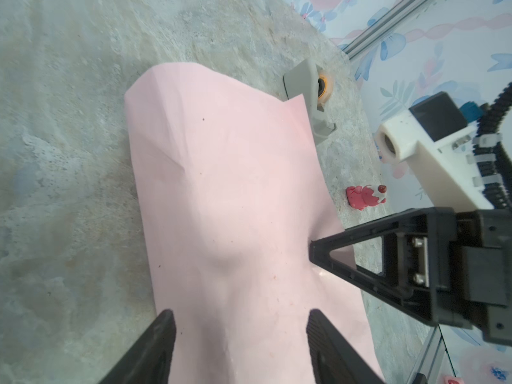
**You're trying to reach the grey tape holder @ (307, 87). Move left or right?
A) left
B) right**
B

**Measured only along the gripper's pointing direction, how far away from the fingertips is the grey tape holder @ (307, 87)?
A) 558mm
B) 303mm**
B

